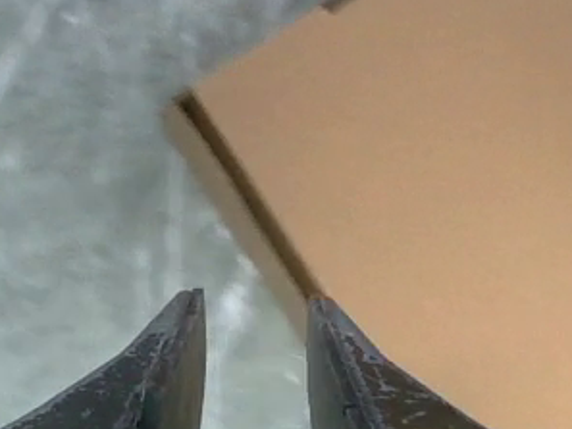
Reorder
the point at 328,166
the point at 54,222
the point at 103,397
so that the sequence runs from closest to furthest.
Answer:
1. the point at 103,397
2. the point at 328,166
3. the point at 54,222

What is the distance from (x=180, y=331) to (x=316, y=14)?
0.186 meters

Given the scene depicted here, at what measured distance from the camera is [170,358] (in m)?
0.104

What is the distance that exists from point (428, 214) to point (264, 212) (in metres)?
0.064

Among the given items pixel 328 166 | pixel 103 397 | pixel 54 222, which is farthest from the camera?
pixel 54 222

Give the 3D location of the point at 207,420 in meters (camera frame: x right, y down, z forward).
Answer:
(-0.033, 0.087, 0.316)

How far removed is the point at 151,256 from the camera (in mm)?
312

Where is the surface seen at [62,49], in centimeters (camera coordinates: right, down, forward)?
(-9.2, -6.8, 30.6)

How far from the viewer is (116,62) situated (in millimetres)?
313

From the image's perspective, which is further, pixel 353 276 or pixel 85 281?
pixel 85 281

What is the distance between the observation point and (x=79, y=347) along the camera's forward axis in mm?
300

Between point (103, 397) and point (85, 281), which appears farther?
point (85, 281)

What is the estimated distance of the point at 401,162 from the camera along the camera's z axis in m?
0.285

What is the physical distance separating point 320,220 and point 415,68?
0.071 meters

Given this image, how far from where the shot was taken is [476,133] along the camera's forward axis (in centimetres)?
29.8

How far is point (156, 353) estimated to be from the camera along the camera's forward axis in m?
0.107

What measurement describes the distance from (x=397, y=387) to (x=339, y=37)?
0.203m

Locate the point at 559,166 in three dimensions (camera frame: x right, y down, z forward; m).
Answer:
(0.111, -0.020, 0.310)

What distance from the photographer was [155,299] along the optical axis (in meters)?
0.312

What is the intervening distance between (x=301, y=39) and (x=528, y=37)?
0.100 meters

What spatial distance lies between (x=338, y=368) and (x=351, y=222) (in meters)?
0.173

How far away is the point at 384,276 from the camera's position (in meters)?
0.279

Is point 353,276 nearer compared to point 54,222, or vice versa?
point 353,276
